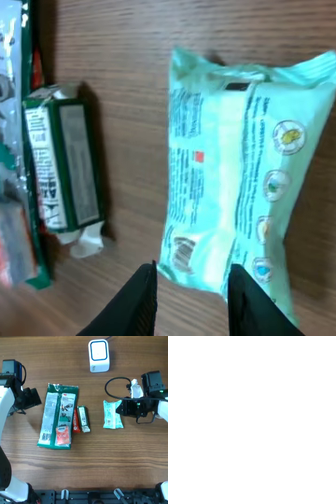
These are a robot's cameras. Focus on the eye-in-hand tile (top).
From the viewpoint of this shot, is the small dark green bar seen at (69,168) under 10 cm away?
No
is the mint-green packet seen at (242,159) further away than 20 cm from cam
No
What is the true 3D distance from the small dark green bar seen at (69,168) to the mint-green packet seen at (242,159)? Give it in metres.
Roughly 0.130 m
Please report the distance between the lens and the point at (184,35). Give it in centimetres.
Roughly 16.0 cm
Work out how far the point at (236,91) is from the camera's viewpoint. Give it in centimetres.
Roughly 12.0 cm
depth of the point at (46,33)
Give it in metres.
Roughly 0.227 m
